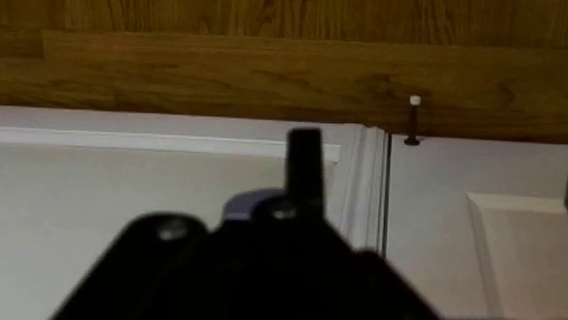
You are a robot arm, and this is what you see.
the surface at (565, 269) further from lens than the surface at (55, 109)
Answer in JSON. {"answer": false}
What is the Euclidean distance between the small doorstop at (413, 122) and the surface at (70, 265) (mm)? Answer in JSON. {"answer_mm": 590}
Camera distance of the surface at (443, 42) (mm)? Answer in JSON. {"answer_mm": 1090}
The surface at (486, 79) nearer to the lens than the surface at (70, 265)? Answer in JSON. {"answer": false}
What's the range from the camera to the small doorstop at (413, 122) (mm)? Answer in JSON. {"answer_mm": 1135}
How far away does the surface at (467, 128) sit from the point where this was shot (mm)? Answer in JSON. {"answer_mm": 1138}
